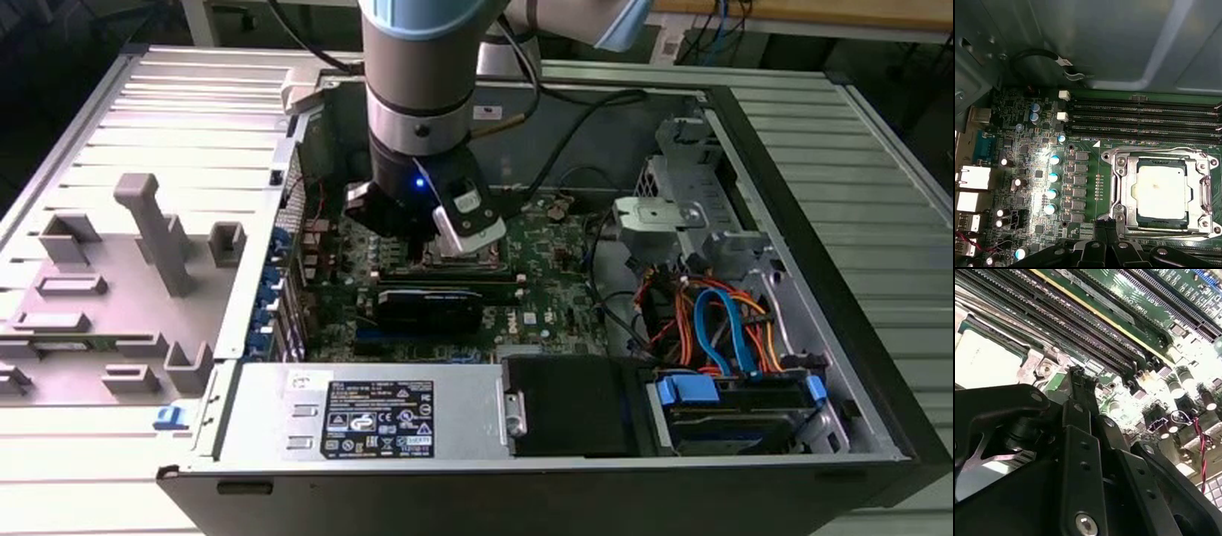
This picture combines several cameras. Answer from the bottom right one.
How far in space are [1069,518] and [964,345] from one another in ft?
0.43

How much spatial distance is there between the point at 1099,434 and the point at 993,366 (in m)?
0.09

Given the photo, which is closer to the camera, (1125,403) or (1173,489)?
(1173,489)

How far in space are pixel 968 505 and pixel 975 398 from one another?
4.0 centimetres

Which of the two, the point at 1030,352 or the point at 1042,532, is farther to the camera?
the point at 1030,352

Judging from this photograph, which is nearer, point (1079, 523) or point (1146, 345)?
point (1079, 523)

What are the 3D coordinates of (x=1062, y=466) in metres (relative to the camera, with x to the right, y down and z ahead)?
(-0.008, 0.019, 0.081)

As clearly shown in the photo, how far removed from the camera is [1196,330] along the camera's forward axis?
0.15 metres

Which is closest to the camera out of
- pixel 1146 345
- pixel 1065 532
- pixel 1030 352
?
pixel 1065 532

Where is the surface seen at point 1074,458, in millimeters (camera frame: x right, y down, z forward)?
(-4, 17, 85)

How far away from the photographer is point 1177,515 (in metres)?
0.10

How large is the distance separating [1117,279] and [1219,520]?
0.12 meters

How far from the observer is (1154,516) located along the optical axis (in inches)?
3.01

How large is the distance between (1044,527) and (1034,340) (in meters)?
0.12

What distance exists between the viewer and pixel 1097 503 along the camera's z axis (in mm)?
72

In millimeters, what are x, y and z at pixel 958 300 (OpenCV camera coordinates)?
(-70, -56, 144)

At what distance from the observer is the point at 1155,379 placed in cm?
16.6

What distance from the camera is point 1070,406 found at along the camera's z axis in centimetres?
12.1

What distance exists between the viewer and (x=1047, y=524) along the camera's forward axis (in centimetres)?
6.8

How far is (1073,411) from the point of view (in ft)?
0.39

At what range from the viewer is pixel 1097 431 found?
0.400 ft

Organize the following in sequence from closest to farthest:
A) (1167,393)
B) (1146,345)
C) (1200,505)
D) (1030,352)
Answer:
(1200,505) → (1146,345) → (1030,352) → (1167,393)

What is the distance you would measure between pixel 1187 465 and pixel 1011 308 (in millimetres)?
155
